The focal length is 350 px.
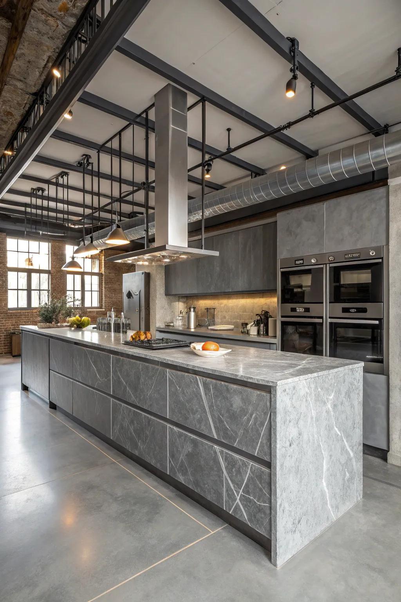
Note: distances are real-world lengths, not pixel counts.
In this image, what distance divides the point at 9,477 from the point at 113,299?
8915 millimetres

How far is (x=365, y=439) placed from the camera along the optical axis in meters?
3.46

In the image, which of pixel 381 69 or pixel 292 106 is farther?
pixel 292 106

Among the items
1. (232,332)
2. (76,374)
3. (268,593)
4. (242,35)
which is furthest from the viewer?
(232,332)

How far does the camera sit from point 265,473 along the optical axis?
1.95m

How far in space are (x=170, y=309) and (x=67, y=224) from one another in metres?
2.61

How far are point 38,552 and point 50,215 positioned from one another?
7.64 metres

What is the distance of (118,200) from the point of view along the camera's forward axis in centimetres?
474

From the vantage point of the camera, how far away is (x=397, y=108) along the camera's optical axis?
3484 mm

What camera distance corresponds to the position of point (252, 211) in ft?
17.4

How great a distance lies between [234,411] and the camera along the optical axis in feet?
7.02

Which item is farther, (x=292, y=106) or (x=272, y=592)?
(x=292, y=106)

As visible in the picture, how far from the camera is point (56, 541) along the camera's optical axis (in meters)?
2.09

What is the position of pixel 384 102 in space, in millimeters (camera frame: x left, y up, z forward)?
(-1783, 1924, 3375)

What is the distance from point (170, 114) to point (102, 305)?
903 centimetres

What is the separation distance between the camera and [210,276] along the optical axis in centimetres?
610

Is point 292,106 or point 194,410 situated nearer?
point 194,410

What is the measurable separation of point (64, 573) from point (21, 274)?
30.7ft

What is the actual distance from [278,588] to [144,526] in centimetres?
89

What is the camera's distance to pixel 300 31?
257 cm

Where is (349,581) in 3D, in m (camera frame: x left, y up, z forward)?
(-0.76, -1.42, 1.77)

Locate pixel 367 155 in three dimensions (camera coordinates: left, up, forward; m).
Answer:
(-1.46, 1.28, 3.06)

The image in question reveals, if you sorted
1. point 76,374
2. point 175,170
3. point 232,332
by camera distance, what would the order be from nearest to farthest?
point 175,170 < point 76,374 < point 232,332
